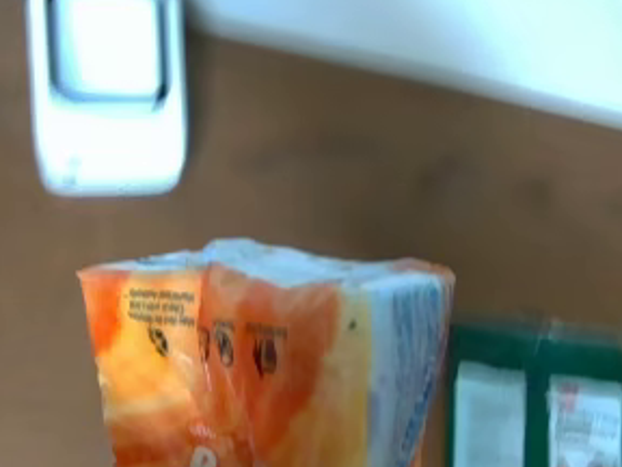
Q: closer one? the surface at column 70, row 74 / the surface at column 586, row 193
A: The surface at column 70, row 74 sits closer.
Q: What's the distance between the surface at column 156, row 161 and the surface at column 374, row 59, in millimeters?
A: Just about 206 mm.
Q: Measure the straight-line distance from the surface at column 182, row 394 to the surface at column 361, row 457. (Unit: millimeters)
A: Somewhere around 32 mm.
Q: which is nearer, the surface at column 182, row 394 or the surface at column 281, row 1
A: The closer one is the surface at column 182, row 394.
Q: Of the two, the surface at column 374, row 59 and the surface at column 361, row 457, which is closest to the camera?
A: Should be the surface at column 361, row 457.
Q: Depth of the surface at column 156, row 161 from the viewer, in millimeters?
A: It's 458 mm away.
